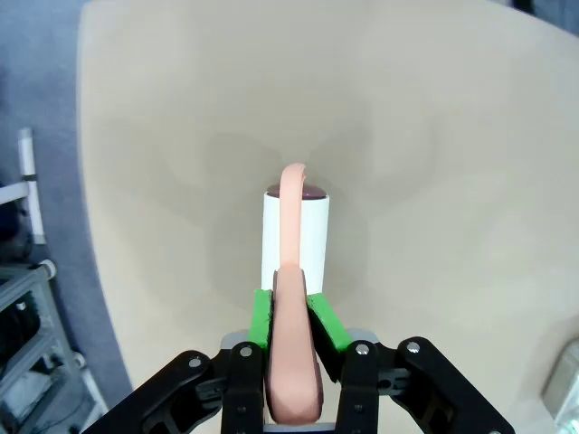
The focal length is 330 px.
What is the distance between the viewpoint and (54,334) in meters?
1.045

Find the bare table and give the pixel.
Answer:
[453,136]

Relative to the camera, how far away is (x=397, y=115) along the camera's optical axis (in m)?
0.232

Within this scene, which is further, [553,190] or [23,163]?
[23,163]

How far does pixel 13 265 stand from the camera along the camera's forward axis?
100.0 cm

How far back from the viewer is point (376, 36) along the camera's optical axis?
0.216 m

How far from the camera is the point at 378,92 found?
0.745 ft

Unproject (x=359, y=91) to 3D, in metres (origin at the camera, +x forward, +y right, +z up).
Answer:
(0.227, 0.052, 0.097)

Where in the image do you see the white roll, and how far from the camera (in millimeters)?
(314, 240), 202 millimeters

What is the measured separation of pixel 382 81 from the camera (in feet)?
0.738

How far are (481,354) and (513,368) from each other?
6.9 cm

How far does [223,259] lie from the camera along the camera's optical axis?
256mm

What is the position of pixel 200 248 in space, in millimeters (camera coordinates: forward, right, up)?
(254, -70, -21)

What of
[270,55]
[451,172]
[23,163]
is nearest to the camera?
[270,55]

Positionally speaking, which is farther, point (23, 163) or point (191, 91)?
point (23, 163)

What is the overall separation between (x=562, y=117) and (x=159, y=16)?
14.75 inches

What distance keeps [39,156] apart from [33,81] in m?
0.317

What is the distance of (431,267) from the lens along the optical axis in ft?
0.862

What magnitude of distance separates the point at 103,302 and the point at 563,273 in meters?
1.413
